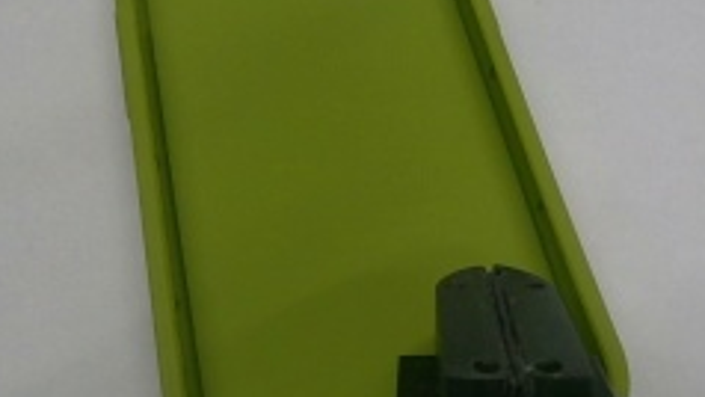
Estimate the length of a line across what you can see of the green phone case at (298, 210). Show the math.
Physical size ≈ 8.2 cm
Endpoints: (146, 230), (551, 179)
Size in the image = √((551 - 146)² + (230 - 179)²) = 408 px
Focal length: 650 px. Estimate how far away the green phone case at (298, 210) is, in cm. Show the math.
Depth = focal length × physical size / size in the image = 650 × 8.2 / 408 = 13.1 cm
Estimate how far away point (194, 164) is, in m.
0.135
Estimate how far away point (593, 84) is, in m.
0.145
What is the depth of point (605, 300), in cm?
12.7
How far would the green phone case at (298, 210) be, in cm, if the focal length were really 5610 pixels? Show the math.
Depth = focal length × physical size / size in the image = 5610 × 8.2 / 408 = 112.7 cm
